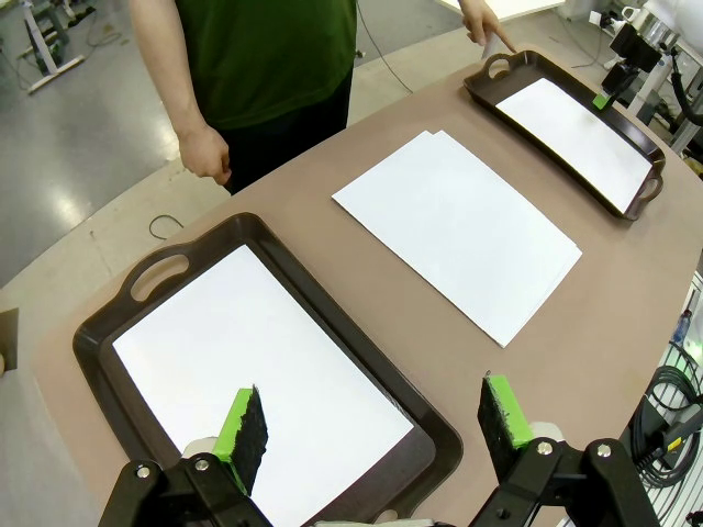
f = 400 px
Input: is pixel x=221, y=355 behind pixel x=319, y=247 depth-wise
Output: no
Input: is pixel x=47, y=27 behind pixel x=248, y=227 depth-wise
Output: yes
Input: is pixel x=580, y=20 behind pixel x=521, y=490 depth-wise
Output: yes
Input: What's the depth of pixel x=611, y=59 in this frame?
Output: 232 cm
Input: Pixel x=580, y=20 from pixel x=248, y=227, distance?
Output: 371 cm
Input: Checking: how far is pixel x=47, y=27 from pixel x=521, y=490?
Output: 385 cm
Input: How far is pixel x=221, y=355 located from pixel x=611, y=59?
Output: 338 cm
